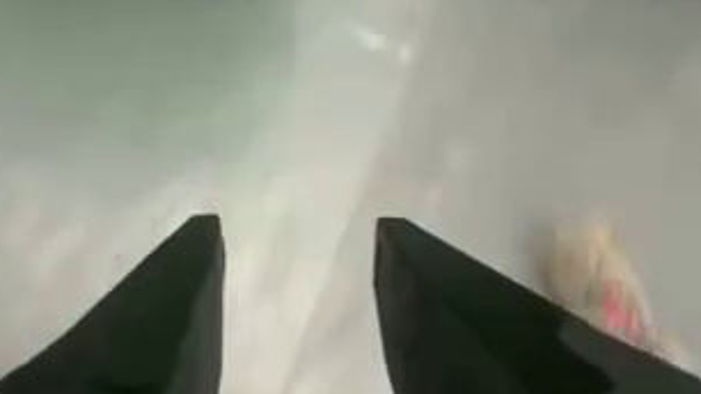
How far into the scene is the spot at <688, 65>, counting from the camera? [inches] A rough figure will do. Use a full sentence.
The depth of the spot at <688, 65> is 10 inches.
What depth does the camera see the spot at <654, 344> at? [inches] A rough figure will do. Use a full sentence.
From the viewpoint of this photo, the spot at <654, 344> is 9 inches away.
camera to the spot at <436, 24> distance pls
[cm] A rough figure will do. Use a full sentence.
The spot at <436, 24> has a depth from the camera of 23 centimeters.
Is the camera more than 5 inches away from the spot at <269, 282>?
yes
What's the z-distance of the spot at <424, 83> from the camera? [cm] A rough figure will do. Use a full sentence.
The spot at <424, 83> lies at roughly 23 centimeters from the camera.
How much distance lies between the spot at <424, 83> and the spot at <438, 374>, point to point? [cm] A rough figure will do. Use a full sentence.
The 3D distance between the spot at <424, 83> and the spot at <438, 374> comes to 15 centimeters.
